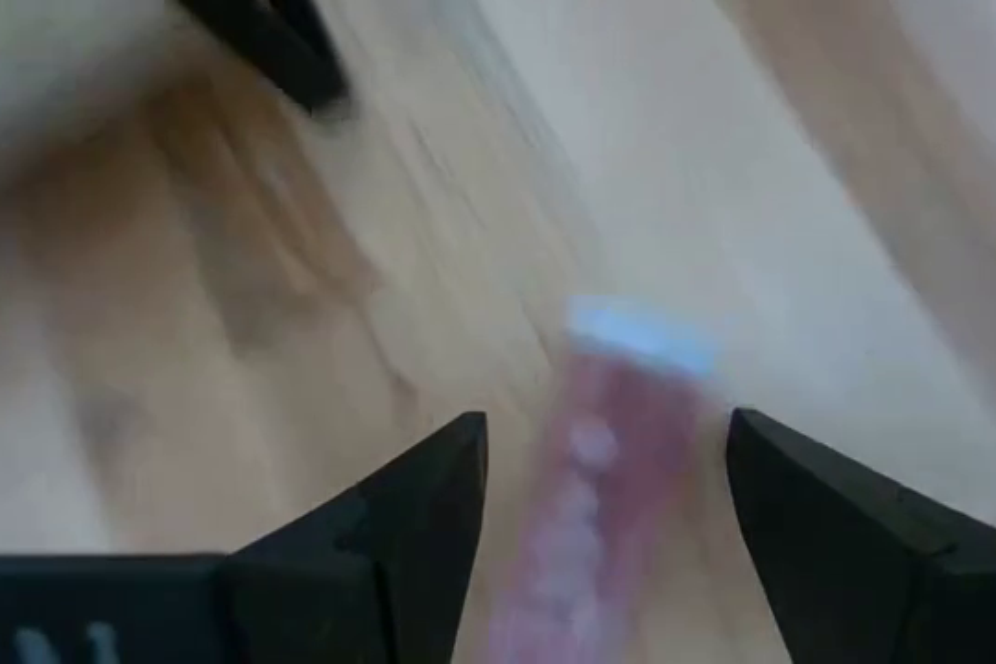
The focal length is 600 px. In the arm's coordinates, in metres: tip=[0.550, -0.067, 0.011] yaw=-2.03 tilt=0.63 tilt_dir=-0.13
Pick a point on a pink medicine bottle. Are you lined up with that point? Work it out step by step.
Pink medicine bottle: at (592, 460)
Spot straight below the gripper: (619, 438)
Error right in the image ≈ -0.005 m
Error up in the image ≈ -0.005 m
Image right, in the arm's axes = (cos(yaw), sin(yaw)) = (cos(-2.03), sin(-2.03)) = (-0.443, -0.896)
Image up, in the arm's axes = (-sin(yaw), cos(yaw)) = (0.896, -0.443)
Move = error right × image right + error up × image up = -0.005 × (-0.443, -0.896) + (-0.005) × (0.896, -0.443) = (-0.002, 0.007) m
Goal = tip + move = (0.550, -0.067) + (-0.002, 0.007) = (0.548, -0.060) m
Distance to move = √((-0.002)² + 0.007²) = 0.007 m
Lined up (within 0.02 m)? 0.007 < 0.02, so yes
